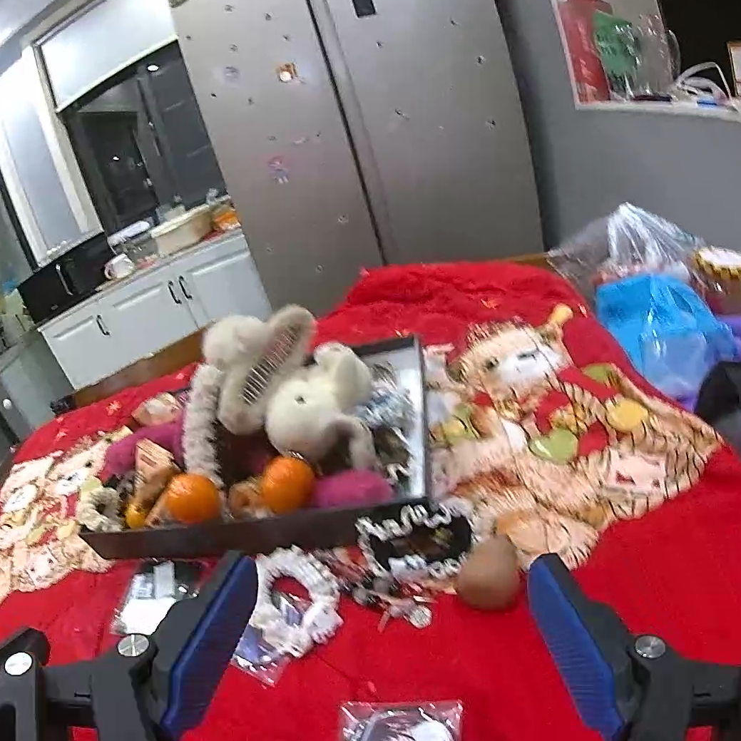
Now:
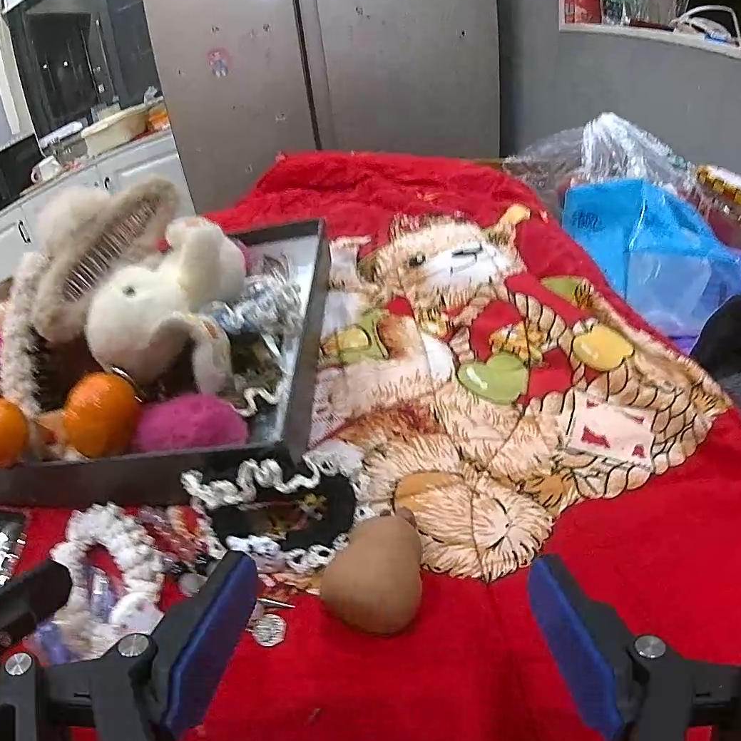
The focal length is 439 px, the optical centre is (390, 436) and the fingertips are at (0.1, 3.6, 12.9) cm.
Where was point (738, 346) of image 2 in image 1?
[729, 396]
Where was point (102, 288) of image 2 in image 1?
[274, 396]
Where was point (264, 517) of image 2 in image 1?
[407, 547]
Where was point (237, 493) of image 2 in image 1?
[400, 528]
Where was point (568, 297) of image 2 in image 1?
[602, 380]
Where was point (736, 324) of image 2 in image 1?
[722, 381]
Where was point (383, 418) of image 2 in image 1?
[482, 479]
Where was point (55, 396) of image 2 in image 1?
[228, 472]
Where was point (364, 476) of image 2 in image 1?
[475, 516]
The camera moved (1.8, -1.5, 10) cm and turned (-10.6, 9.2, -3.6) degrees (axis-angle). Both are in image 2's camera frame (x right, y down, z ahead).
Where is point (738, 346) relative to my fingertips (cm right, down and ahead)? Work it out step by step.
Same point in image 1: (729, 396)
Lens distortion: significant, but it mostly cancels in the depth
Without the rotation = (729, 396) rotated by (10.6, -9.2, 3.6) degrees = (640, 338)
Shift in x = 640 - 738 = -98 px
Pixels from centre = 640 - 390 = 250 px
Depth = (focal length × move right - pixels from centre × move ahead) / shift = (439 × 1.8 - 250 × 10) / (-98) = (790.2 - 2500) / (-98) = -1709.8 / (-98) = 17.4 cm
Right of the camera ≈ 18.3 cm
Down from the camera ≈ -4.7 cm
Offset = (right, down, depth) - fingertips = (18.3, -4.7, 17.4) - (0.1, 3.6, 12.9) = (18.2, -8.3, 4.5) cm
Between the fingers? no
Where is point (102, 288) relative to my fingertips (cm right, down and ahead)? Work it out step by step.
Same point in image 1: (274, 396)
Lens distortion: too large to triangulate
Depth by eye ≈ 17.2 cm
Right of the camera ≈ -14.1 cm
Down from the camera ≈ -7.2 cm
Offset = (right, down, depth) - fingertips = (-14.1, -7.2, 17.2) - (0.1, 3.6, 12.9) = (-14.2, -10.8, 4.3) cm
Between the fingers? no
